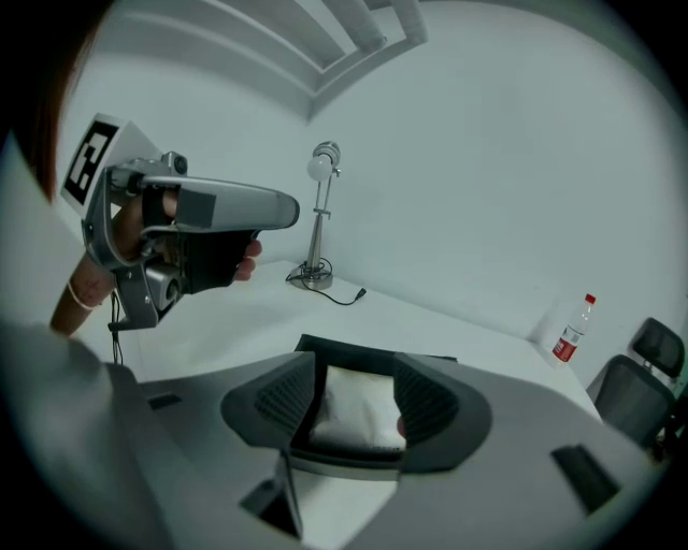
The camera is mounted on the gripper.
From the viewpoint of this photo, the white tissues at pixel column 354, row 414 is 0.127 metres away.
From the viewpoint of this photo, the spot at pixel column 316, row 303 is 0.441 metres away.
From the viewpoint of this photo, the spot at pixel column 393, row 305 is 0.495 metres away.
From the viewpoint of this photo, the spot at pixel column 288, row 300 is 0.430 metres away.
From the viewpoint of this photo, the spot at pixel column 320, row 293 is 0.493 metres away.
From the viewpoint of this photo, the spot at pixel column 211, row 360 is 0.205 metres away.
